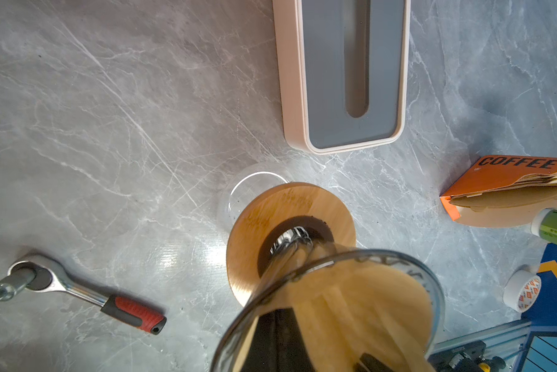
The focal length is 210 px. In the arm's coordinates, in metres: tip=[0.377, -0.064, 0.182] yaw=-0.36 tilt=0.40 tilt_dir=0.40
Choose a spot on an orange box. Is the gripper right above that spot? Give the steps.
Orange box: at (510, 186)
Where the gripper would land: (253, 249)
Offset right in the picture ≈ 0.393 m
Offset up in the picture ≈ 0.004 m
Picture right, in the arm's axes = (cos(yaw), sin(yaw)) = (cos(-0.36), sin(-0.36)) = (0.936, -0.352)
Picture up, in the arm's axes = (-sin(yaw), cos(yaw)) = (0.352, 0.936)
Move = offset right × picture right + offset up × picture up = 0.393 × (0.936, -0.352) + 0.004 × (0.352, 0.936) = (0.369, -0.135) m
Goal = tip + move = (0.377, -0.064) + (0.369, -0.135) = (0.746, -0.199) m
Distance to move = √(0.369² + (-0.135)²) = 0.393 m
Lined up (within 0.02 m)? 0.393 ≥ 0.02, so no
